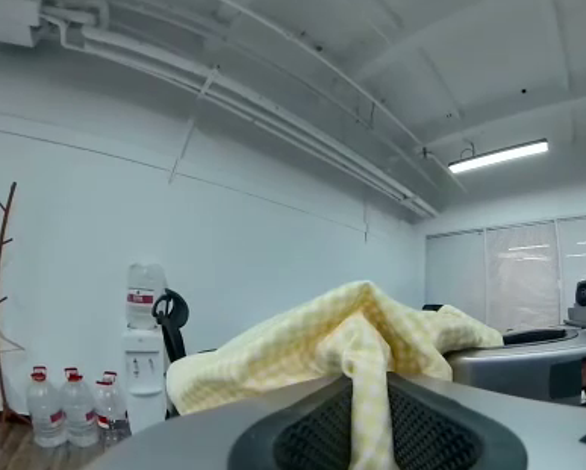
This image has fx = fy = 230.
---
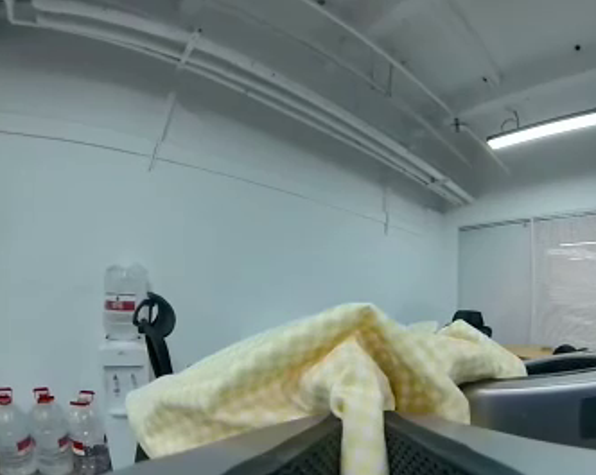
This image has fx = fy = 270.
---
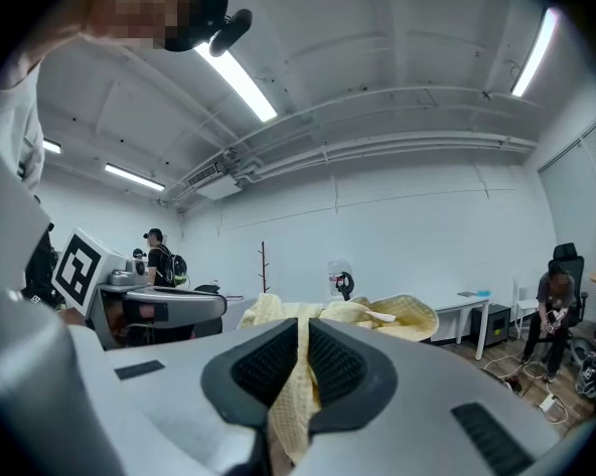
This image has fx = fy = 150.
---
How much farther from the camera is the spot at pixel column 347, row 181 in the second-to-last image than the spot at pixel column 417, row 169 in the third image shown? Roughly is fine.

3 feet

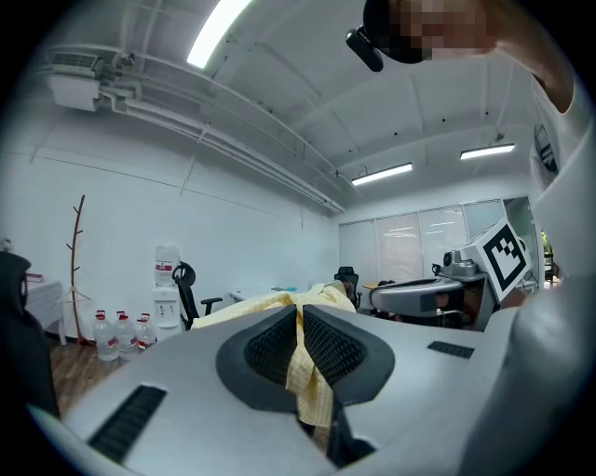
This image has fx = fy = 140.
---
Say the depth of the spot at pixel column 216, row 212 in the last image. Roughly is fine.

6 feet

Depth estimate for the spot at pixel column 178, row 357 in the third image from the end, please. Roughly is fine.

6 feet

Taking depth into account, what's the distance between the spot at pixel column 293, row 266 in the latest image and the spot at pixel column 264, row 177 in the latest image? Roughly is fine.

6 feet

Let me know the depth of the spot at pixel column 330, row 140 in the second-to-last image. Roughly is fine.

8 feet

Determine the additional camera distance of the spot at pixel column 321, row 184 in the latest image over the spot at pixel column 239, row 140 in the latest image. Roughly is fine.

5 feet

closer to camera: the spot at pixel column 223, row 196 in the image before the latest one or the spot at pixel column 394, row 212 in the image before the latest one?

The spot at pixel column 394, row 212 in the image before the latest one

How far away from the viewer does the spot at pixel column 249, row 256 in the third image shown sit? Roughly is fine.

9 feet

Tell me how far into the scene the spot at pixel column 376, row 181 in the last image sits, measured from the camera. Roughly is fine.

11 feet

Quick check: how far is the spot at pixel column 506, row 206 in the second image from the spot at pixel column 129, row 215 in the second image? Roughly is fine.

13 feet

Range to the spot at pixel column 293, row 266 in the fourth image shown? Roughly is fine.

9 feet

